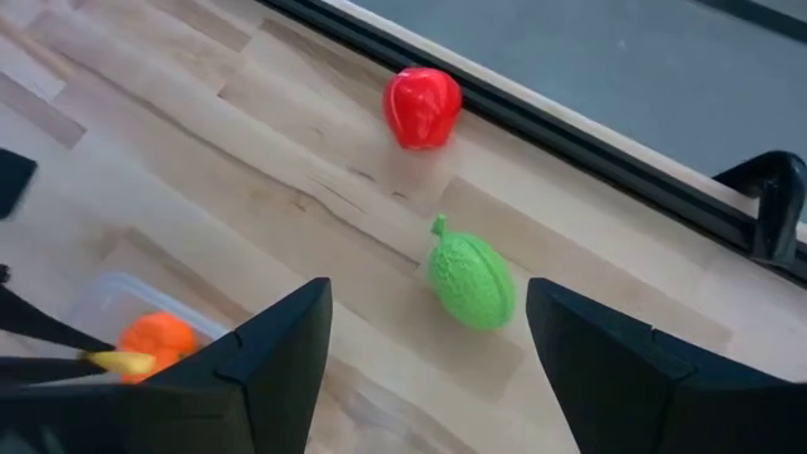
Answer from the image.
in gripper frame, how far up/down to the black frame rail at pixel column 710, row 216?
down by 0.038 metres

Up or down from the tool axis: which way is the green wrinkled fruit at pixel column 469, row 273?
down

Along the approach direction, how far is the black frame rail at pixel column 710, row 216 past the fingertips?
approximately 0.173 metres

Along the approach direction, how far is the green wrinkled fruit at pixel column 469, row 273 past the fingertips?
approximately 0.140 metres

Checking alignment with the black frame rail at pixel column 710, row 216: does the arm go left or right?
right

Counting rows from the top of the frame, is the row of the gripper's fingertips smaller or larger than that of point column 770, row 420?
smaller

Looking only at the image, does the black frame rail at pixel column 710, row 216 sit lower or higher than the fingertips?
higher

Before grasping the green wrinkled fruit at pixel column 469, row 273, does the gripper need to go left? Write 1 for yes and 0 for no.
0

